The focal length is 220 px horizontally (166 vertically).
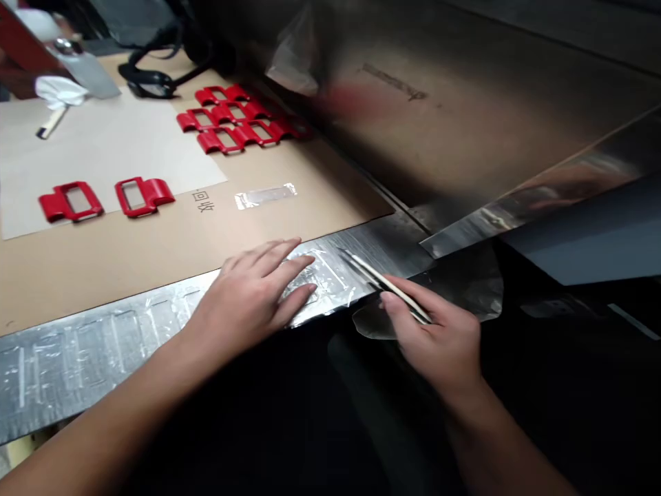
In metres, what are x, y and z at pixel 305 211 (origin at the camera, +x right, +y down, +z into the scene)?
(-0.040, -0.076, 0.338)

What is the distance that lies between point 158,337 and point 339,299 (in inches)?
8.48

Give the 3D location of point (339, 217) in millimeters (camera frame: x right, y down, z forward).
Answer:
(12, -63, 340)

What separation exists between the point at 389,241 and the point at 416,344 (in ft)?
0.583

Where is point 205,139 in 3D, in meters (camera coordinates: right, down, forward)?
(-0.229, -0.262, 0.364)

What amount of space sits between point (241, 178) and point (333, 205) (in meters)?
0.171

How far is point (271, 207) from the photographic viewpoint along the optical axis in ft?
1.087

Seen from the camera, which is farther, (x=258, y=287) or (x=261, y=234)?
(x=261, y=234)

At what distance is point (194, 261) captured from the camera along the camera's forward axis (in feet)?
0.872

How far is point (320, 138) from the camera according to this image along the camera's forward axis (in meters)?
0.408

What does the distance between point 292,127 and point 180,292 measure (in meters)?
0.434

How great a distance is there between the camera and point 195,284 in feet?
0.828

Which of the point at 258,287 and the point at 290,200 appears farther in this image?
the point at 290,200

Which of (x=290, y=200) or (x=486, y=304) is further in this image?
(x=486, y=304)

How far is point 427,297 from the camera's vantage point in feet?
0.768

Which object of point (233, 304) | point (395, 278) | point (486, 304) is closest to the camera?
point (233, 304)

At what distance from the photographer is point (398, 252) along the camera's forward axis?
32.8 centimetres

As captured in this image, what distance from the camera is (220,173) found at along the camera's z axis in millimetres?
350

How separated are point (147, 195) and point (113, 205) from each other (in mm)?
61

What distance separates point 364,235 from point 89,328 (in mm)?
378

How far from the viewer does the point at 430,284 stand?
670mm

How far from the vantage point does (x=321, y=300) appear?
0.273 m

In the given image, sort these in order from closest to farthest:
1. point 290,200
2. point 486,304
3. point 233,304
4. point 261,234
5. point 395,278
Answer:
point 233,304 < point 395,278 < point 261,234 < point 290,200 < point 486,304
